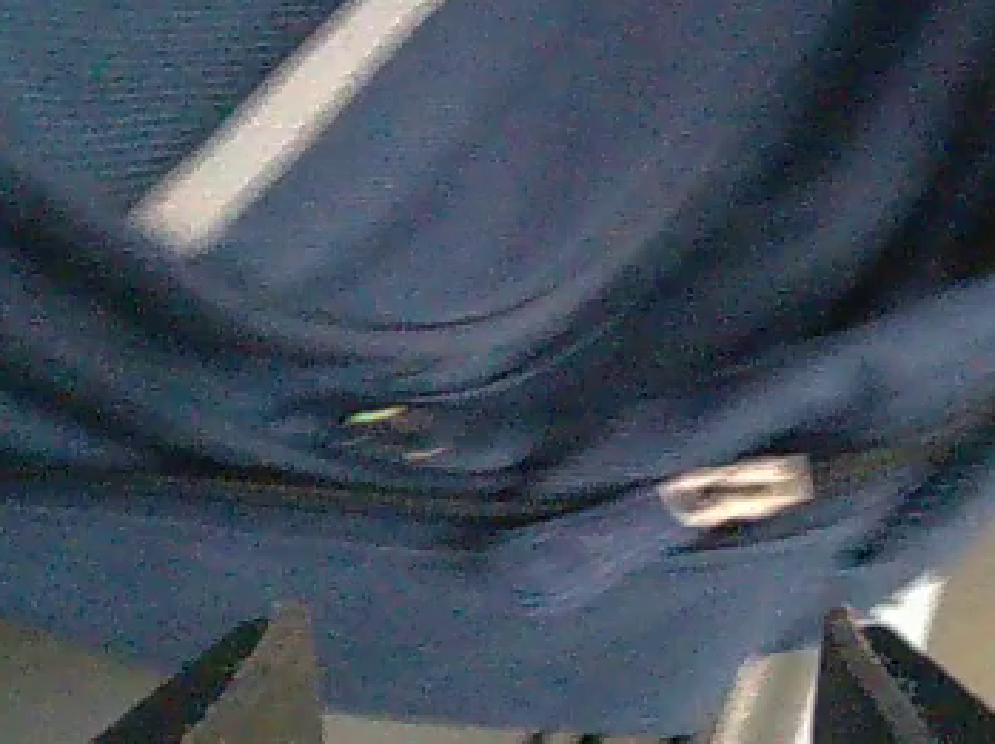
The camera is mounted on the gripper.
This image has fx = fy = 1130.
move to the bag near (357, 115) in tool frame: Left by 1 in, up by 1 in, forward by 4 in.
